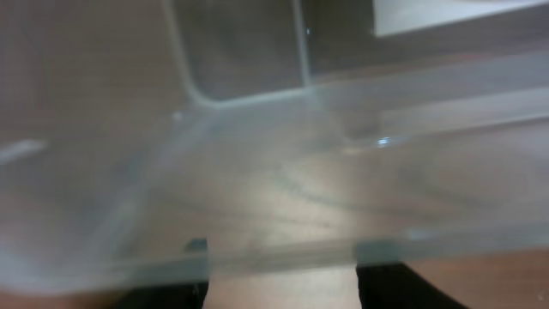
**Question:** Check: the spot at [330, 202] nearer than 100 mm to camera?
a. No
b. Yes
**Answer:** a

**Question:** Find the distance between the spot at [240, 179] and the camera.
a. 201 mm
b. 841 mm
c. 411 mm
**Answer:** a

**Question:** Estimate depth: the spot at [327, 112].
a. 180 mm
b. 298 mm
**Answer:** a

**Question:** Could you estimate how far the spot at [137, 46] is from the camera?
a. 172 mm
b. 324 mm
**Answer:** a

